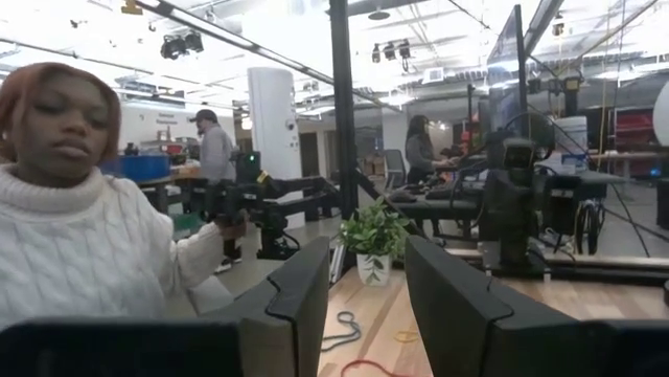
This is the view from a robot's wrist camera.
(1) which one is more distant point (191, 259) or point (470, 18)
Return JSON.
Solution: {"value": "point (470, 18)"}
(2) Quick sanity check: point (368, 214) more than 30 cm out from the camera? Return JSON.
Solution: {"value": true}
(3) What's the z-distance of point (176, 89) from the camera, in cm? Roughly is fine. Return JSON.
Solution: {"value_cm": 461}
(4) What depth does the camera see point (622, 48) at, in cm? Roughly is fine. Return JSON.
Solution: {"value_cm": 387}
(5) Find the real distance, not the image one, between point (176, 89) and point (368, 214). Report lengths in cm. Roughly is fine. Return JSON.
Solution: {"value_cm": 469}
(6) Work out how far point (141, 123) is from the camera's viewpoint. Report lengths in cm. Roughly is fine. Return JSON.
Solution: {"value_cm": 439}
